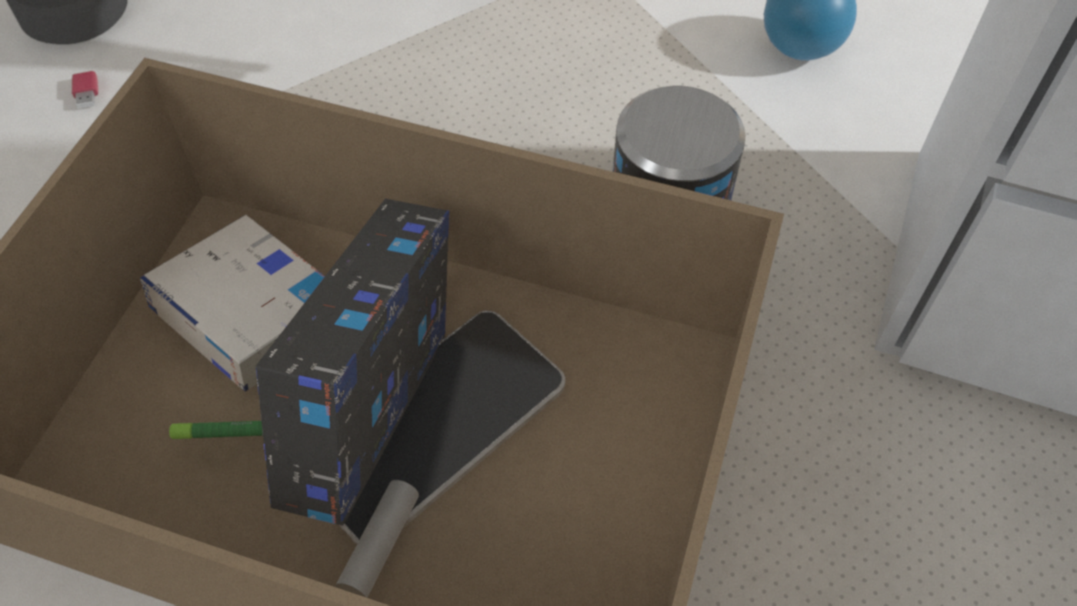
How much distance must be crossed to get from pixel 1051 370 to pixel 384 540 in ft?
1.232

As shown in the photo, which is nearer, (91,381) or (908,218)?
(91,381)

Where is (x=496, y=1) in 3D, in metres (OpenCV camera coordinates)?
(-0.033, -0.240, 0.802)

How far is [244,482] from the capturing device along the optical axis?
569 mm

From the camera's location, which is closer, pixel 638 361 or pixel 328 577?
pixel 328 577

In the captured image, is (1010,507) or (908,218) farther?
(908,218)

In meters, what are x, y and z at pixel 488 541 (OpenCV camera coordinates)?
(-0.027, 0.130, 0.549)

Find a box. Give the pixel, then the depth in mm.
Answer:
(353, 361), 457 mm

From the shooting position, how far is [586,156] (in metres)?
0.709

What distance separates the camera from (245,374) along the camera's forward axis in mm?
575

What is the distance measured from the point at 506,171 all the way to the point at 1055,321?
11.89 inches

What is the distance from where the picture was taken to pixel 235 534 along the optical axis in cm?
55.2

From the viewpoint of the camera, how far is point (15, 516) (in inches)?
18.92

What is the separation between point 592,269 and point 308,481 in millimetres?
221

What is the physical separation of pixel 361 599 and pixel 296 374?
10.1 centimetres

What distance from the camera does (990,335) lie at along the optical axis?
55.3cm

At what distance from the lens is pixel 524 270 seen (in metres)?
0.636

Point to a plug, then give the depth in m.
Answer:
(85, 88), 0.737 m

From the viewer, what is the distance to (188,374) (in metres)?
0.608
